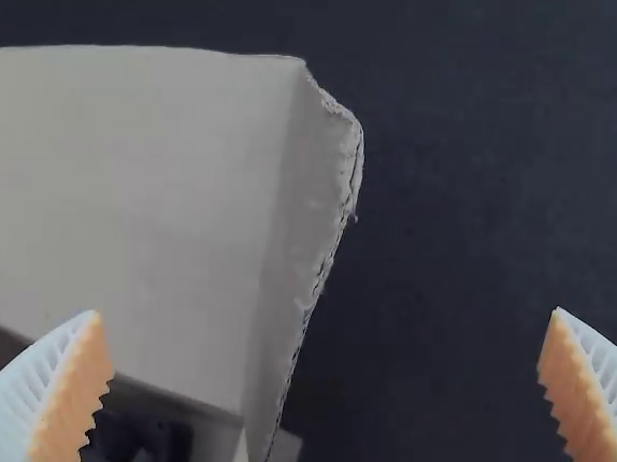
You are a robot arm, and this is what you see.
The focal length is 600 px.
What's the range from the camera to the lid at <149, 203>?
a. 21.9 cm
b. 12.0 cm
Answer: a. 21.9 cm
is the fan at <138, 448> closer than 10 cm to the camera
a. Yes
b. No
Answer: b. No
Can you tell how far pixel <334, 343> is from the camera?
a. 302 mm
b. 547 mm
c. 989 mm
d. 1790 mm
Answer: a. 302 mm
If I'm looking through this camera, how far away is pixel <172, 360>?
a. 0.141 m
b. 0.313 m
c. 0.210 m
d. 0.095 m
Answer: c. 0.210 m
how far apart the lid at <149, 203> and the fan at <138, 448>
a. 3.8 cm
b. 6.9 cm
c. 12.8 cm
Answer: c. 12.8 cm
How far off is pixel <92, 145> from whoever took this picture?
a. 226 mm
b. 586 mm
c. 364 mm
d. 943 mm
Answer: a. 226 mm
